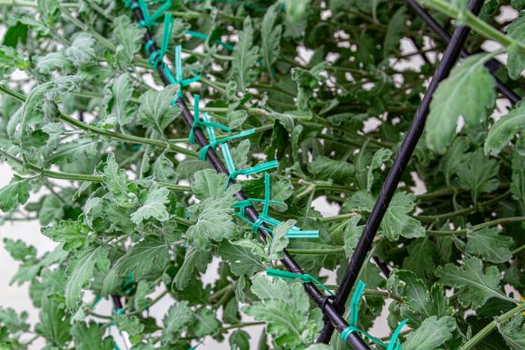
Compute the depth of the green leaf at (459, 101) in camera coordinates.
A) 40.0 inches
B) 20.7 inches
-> B
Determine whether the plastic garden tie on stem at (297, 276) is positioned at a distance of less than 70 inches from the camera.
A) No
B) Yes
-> B
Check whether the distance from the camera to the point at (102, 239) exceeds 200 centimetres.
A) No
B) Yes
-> A
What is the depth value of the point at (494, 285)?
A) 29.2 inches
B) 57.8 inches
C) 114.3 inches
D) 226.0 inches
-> A
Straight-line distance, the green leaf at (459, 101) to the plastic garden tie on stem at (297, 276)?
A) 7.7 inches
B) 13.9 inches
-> A
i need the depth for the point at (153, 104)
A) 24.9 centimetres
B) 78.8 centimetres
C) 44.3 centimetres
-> B
